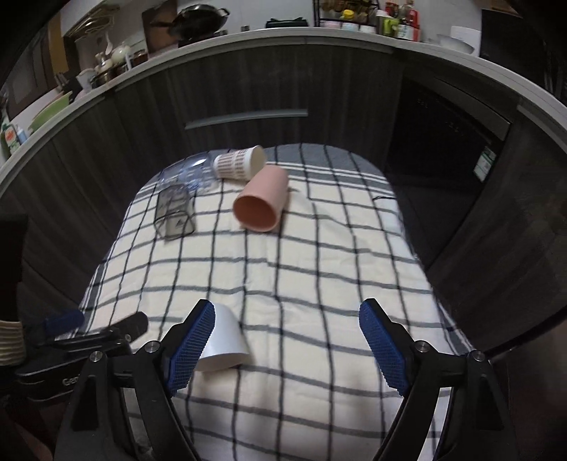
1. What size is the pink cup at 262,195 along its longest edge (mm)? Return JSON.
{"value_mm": 117}
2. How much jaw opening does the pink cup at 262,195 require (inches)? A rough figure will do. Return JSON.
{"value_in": 3}
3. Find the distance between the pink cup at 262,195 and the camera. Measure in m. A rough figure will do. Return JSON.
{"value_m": 0.30}
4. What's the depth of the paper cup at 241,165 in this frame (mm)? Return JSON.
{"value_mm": 388}
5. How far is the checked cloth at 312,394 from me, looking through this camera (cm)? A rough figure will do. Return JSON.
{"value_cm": 20}
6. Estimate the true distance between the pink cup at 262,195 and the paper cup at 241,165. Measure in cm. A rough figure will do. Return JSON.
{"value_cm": 13}
